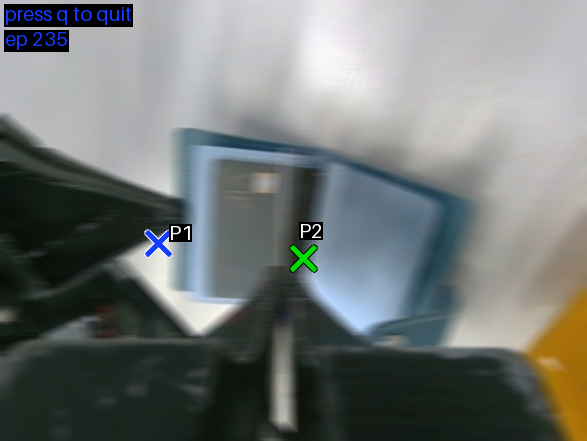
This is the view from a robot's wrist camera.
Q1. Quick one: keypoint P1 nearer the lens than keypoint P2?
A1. No

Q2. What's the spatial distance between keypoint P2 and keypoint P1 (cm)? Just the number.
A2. 17.1

